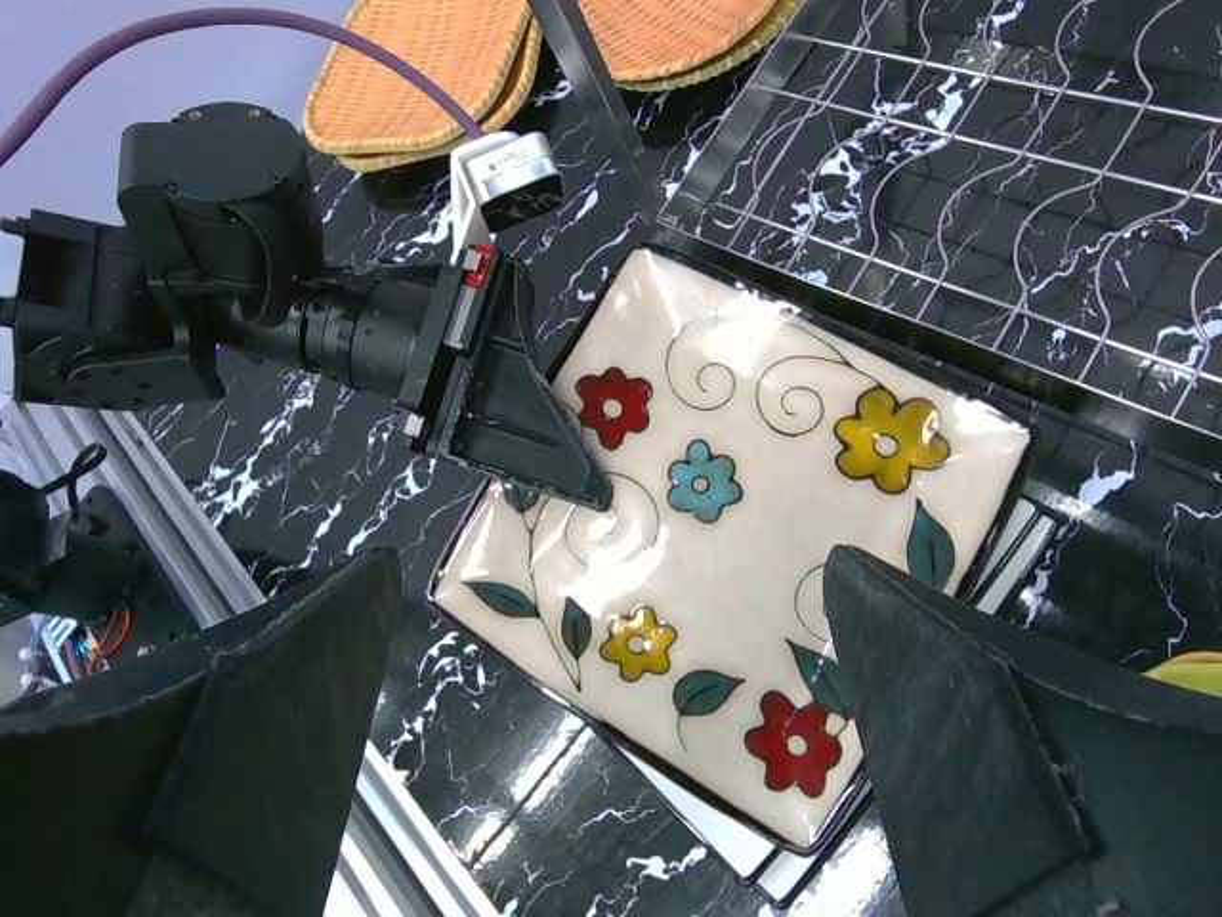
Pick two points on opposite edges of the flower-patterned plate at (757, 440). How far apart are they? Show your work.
Real size ≈ 21.2 cm
Edges: (617, 734), (833, 334)
Apparent size = √((833 − 617)² + (734 − 334)²) = 455 px
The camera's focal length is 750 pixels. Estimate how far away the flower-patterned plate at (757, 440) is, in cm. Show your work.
Depth = focal length × real size / apparent size = 750 × 21.2 / 455 = 34.9 cm
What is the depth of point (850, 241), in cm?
44.7
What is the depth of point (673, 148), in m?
0.526
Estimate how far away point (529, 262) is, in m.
0.539
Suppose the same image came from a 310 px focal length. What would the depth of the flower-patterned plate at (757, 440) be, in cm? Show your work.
Depth = focal length × real size / apparent size = 310 × 21.2 / 455 = 14.4 cm
